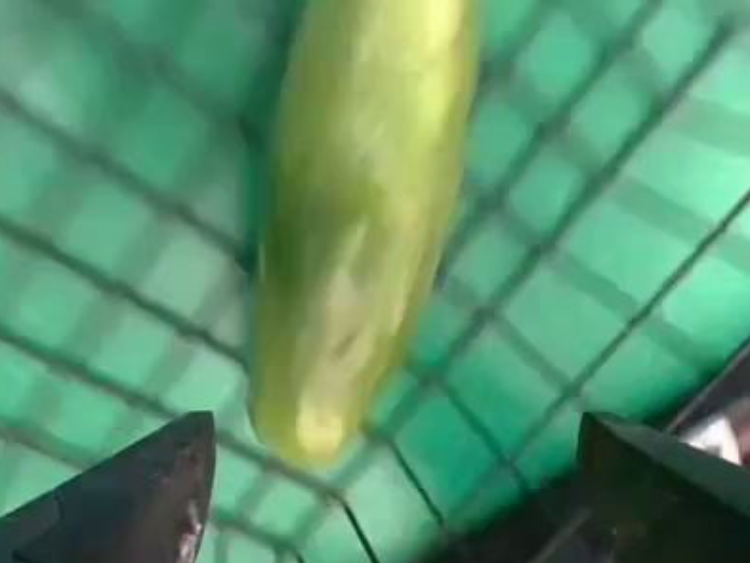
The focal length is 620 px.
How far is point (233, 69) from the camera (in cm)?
16.8
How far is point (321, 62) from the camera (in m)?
0.139
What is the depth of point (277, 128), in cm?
15.3
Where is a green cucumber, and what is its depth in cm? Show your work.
Position in the image: (355, 210)
Edge pixels: (266, 218), (445, 243)
Size in the image = sqrt((445 - 266)^2 + (243 - 218)^2) = 181 px
Real size: about 4.8 cm
Distance from the camera = focal length * real size / size in the image = 620 * 4.8 / 181 = 16.4 cm
